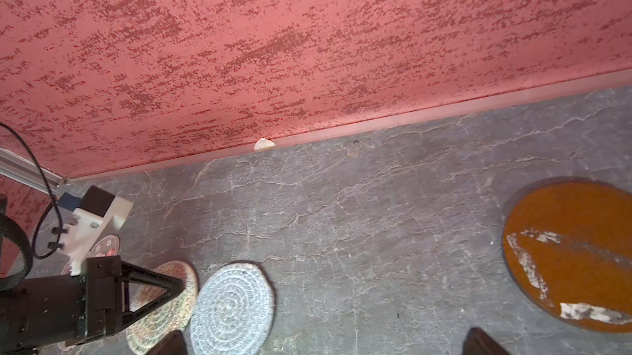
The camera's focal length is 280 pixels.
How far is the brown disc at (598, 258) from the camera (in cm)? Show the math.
True span ≈ 11.0 cm
Edges: (571, 323), (626, 192)
Span in the image = √((626 − 571)² + (323 − 192)²) = 142 px
Depth = focal length × true span / span in the image = 280 × 11.0 / 142 = 21.7 cm
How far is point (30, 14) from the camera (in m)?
0.306
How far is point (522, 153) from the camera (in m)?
0.278
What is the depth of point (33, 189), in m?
0.636
